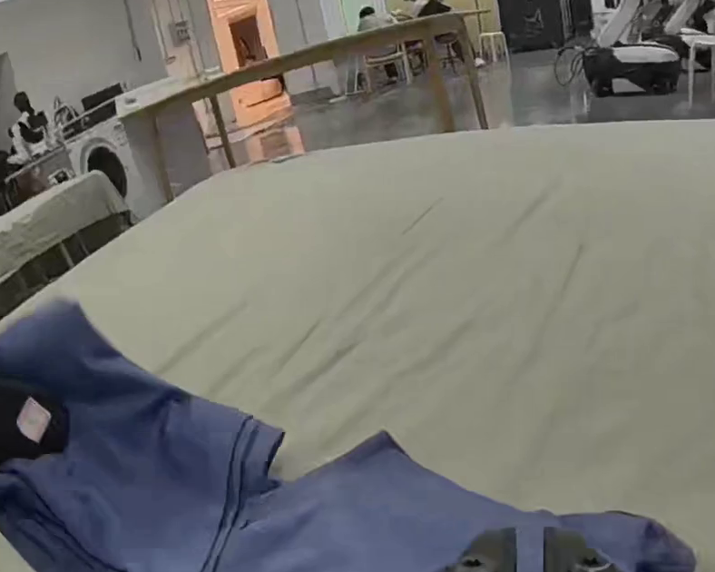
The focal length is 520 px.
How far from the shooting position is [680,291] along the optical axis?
0.362 m

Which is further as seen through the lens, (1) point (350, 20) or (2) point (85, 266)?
(1) point (350, 20)

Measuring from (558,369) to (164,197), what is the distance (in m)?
2.751

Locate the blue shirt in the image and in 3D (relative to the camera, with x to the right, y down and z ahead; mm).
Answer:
[241, 563], at (-72, 145, 255)

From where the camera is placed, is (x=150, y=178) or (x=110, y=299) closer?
(x=110, y=299)

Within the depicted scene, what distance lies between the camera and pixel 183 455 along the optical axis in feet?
1.046

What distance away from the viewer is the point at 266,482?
307 millimetres

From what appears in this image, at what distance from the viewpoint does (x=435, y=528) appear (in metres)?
0.219

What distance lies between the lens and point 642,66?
2992mm

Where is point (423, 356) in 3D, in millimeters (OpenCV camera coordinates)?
(50, 55, 398)

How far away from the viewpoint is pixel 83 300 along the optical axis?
0.861m

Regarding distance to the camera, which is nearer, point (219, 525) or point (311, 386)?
point (219, 525)

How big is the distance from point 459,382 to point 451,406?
0.025 metres

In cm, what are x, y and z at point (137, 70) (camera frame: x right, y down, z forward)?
(-359.7, -323.4, 734.2)

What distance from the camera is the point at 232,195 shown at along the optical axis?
3.816ft

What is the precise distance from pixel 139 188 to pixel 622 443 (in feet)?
9.391

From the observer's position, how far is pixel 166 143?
2.729 metres

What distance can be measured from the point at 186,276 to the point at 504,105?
381.5 centimetres
